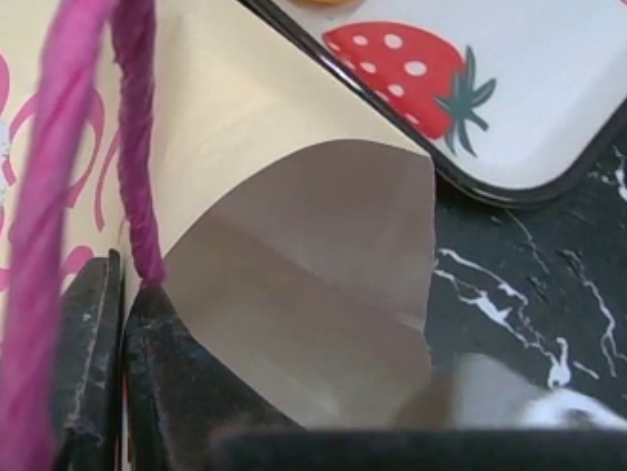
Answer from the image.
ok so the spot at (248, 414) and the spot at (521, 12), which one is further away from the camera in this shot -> spot at (521, 12)
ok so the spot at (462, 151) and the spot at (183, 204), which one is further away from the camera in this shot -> spot at (462, 151)
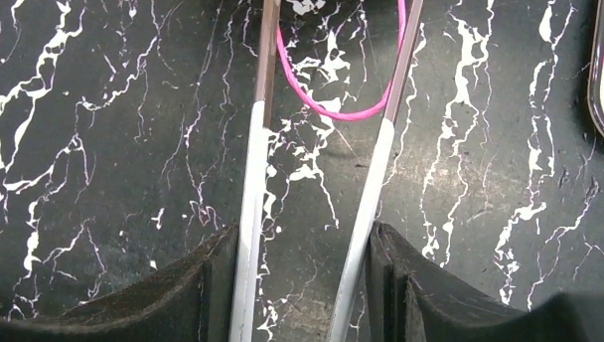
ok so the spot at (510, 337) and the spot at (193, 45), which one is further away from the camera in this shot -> spot at (193, 45)
